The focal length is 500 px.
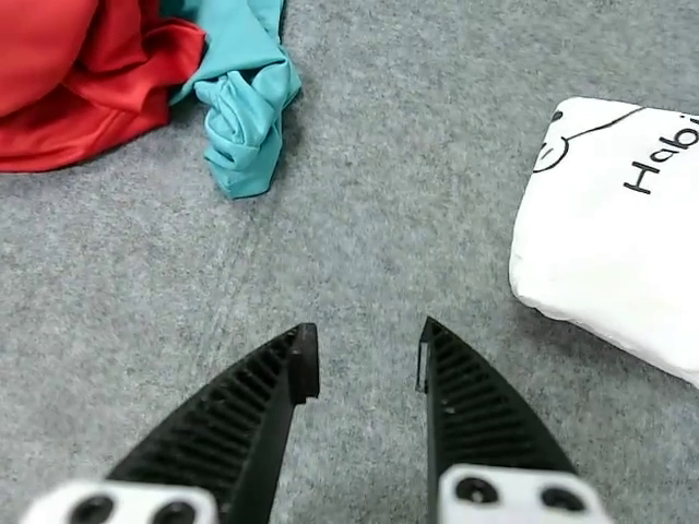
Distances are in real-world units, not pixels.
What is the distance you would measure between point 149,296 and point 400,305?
0.149 m

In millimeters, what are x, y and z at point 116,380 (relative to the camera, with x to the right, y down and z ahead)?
(-124, 70, 280)

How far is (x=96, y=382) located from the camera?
28.0cm

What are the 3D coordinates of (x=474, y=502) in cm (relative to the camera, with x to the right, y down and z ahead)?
(2.1, 3.7, 7.4)

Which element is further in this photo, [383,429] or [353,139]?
[353,139]

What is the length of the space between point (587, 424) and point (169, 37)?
33.7cm

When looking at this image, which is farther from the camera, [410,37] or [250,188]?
[410,37]

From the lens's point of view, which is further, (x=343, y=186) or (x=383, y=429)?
(x=343, y=186)

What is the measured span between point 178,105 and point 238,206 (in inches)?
3.23

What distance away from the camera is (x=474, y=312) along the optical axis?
300 millimetres

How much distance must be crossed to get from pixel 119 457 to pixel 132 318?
7.6 cm

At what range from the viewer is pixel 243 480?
0.081 m

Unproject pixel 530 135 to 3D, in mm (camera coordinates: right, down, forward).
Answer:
(130, -81, 335)

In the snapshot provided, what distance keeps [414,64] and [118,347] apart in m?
0.264

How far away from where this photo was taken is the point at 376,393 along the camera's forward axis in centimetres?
28.4

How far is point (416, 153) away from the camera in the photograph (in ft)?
1.072

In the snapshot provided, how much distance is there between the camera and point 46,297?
0.955 feet

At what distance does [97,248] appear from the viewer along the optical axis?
300mm

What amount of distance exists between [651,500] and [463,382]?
25.0 cm

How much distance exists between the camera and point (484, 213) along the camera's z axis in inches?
12.49

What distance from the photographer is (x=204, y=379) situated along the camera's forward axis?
0.926ft
